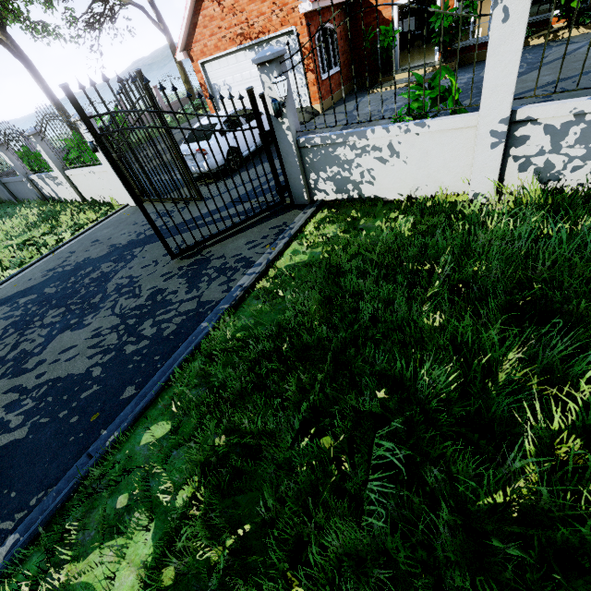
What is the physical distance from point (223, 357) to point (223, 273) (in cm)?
195

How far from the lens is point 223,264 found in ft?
17.4

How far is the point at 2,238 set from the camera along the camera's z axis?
30.8 feet

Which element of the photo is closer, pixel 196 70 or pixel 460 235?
pixel 460 235

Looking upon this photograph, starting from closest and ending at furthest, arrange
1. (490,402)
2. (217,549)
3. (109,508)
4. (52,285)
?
(217,549), (490,402), (109,508), (52,285)

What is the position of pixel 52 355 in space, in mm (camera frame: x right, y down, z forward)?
(-3776, 939, 4586)

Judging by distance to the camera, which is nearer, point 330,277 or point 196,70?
point 330,277

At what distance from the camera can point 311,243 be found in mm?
5102

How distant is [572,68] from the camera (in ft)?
27.2

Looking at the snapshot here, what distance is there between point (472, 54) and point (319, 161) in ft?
37.7

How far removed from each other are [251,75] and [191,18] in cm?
314

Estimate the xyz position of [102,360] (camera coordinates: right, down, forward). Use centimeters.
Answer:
(-273, 92, 420)

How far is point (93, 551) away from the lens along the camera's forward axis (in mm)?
2432

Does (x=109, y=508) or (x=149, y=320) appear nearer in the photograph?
(x=109, y=508)

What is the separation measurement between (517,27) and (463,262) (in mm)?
2642

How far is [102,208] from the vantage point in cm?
1005

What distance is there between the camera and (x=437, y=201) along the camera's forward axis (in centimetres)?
498

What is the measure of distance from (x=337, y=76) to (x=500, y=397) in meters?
14.9

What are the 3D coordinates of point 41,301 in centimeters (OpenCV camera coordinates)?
(-524, 12, 608)

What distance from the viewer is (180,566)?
7.04 feet

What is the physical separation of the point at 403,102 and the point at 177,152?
8020 millimetres

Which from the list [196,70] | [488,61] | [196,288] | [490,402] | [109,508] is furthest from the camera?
[196,70]

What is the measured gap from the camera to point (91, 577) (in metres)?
2.30
